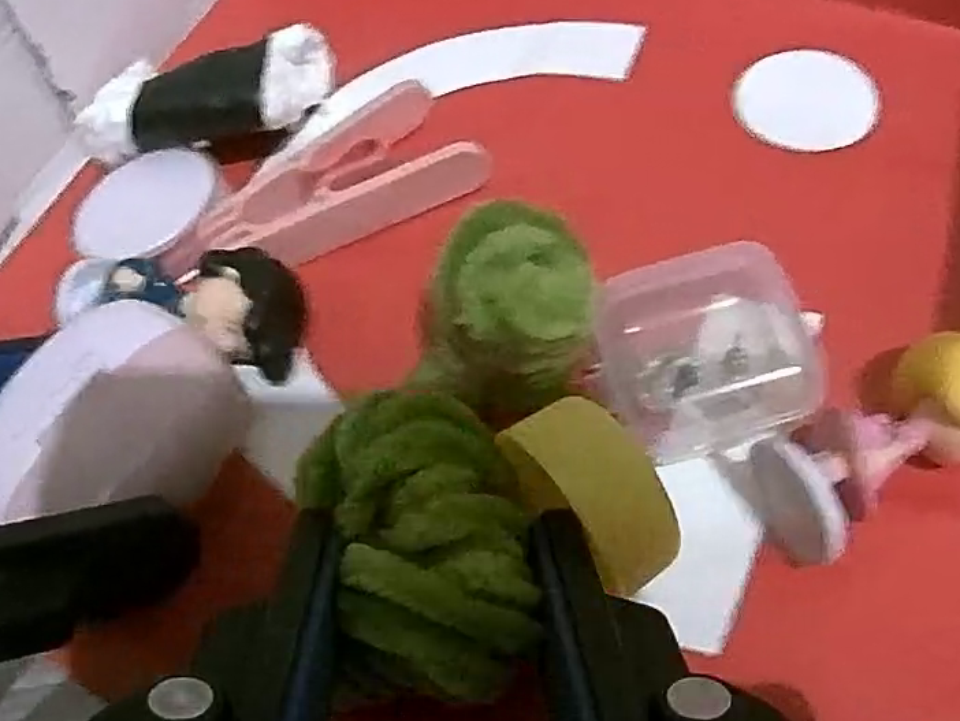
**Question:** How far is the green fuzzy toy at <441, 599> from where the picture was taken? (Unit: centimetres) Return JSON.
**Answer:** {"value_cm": 10.1}

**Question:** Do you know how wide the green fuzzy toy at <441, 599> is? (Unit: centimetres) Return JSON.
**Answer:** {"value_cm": 2.5}

